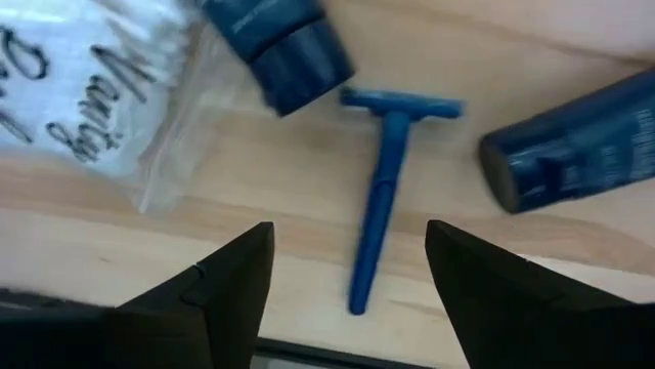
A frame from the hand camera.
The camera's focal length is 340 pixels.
how much do we shift the wrist sideways to center the fingers on the white packet at column 83, row 92
(in centimetres) Answer in a sentence.
Answer:
The TCP must translate sideways to align with the white packet at column 83, row 92, by 8.8 centimeters to the left.
The white packet at column 83, row 92: does the gripper go up or down in its camera picture to point straight at it? Answer in a sentence.
Answer:
Seen from the hand camera, aiming at the white packet at column 83, row 92 calls for a shift up.
The slim blue razor at column 381, row 195 is the target. How far do I shift sideways and vertically to align? (in centimetres) Answer in a sentence.
Answer:
The planar move that aligns the end effector with the slim blue razor at column 381, row 195 is 1.1 centimeters to the right and 0.4 centimeters up.
